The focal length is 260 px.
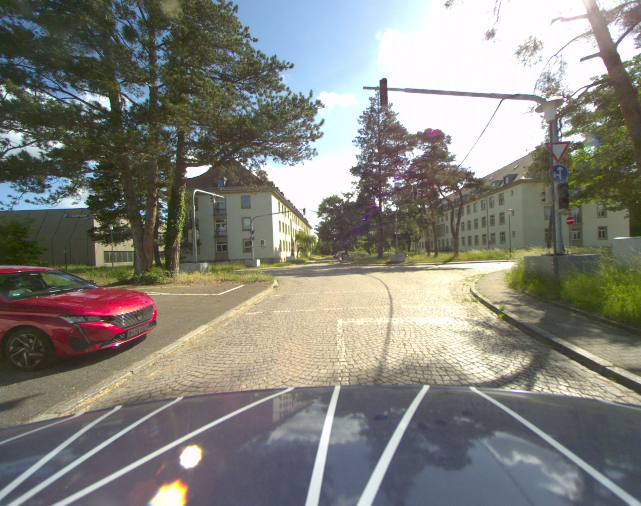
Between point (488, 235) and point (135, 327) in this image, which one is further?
point (488, 235)

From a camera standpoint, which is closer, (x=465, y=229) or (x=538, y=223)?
(x=538, y=223)

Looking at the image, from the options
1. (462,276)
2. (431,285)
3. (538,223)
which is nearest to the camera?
(431,285)

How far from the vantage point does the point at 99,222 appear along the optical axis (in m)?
39.2

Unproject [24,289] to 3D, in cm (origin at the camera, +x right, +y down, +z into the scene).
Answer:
(-556, 68, 536)

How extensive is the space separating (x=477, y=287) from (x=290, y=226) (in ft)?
162

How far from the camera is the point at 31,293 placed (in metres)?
5.39

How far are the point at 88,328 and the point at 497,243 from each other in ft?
185

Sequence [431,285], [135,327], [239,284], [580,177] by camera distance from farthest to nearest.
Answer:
1. [580,177]
2. [239,284]
3. [431,285]
4. [135,327]

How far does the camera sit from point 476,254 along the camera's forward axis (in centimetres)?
2901

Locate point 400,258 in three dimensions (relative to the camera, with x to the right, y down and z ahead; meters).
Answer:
(9.34, 0.66, 29.82)

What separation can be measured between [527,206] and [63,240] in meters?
74.3

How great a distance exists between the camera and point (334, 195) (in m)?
52.1

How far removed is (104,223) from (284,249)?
85.1 feet

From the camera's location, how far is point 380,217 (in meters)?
34.8

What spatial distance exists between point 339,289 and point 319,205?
43960mm

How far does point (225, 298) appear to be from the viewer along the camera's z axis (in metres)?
10.4

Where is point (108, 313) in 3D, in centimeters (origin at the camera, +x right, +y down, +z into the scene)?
(-344, 98, 455)

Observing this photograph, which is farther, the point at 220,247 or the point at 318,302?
the point at 220,247

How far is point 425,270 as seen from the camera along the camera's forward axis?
1866cm

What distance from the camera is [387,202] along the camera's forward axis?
36147mm

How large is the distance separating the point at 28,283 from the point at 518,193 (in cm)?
5308

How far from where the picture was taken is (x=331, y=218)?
50285 millimetres
